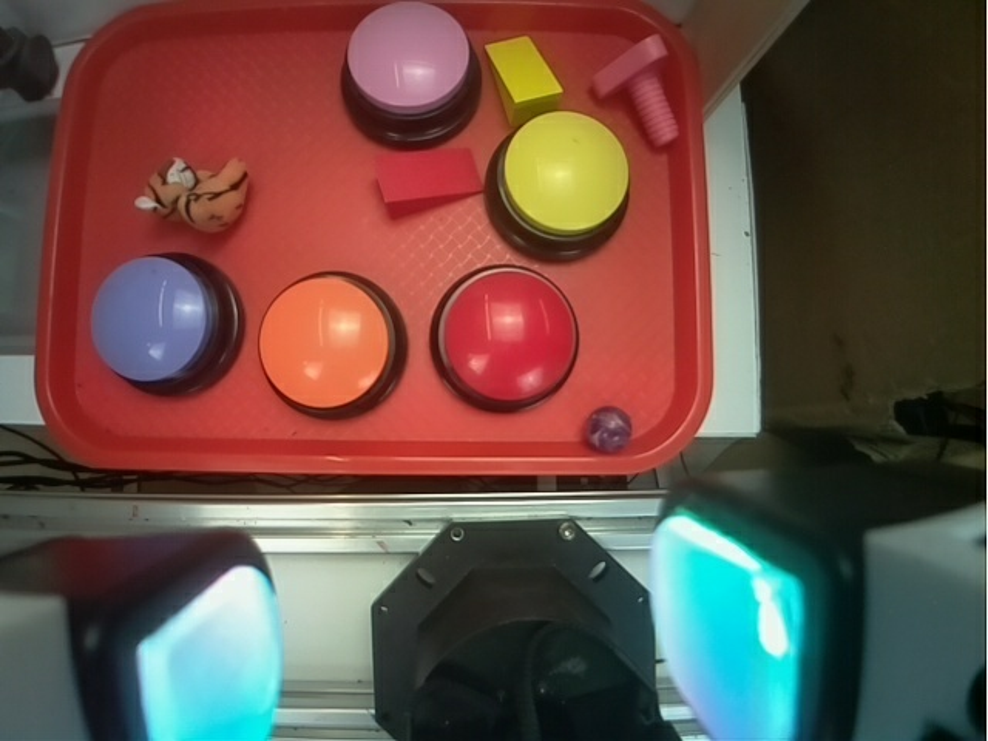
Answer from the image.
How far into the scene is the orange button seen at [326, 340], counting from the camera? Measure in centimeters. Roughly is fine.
27 cm
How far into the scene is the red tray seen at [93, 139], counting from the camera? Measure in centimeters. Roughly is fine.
30 cm
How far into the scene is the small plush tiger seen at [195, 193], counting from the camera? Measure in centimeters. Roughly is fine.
28 cm
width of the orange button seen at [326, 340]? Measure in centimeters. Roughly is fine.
8 cm
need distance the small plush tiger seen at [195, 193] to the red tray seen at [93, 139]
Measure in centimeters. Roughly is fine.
10 cm
